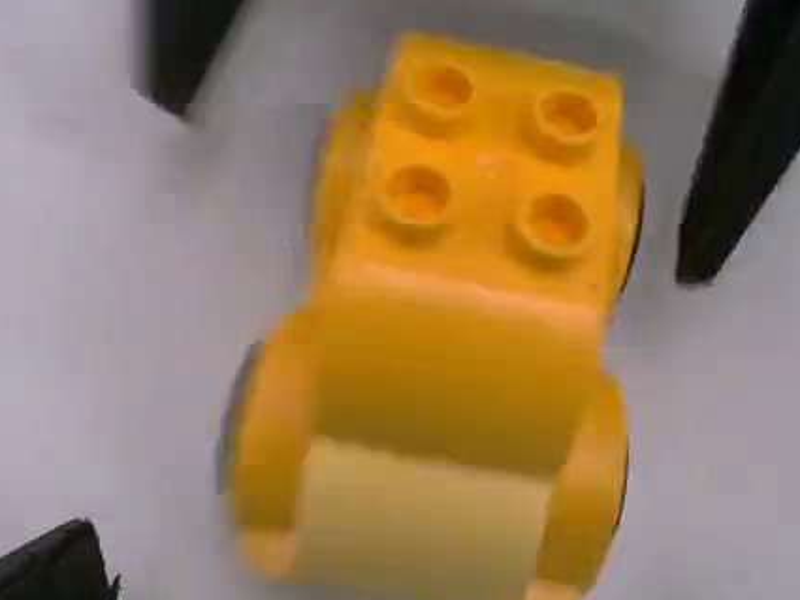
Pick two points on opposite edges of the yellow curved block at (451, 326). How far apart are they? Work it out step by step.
Physical size: about 8.3 cm
Edges: (398, 598), (506, 53)
Apparent size = sqrt((506 - 398)^2 + (598 - 53)^2) = 556 px
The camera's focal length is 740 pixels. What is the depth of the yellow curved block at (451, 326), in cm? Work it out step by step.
Depth = focal length * physical size / apparent size = 740 * 8.3 / 556 = 11.0 cm
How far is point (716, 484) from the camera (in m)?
0.146
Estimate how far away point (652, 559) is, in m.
0.138
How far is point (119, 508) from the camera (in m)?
0.131
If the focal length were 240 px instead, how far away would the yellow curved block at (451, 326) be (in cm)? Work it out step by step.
Depth = focal length * physical size / apparent size = 240 * 8.3 / 556 = 3.6 cm
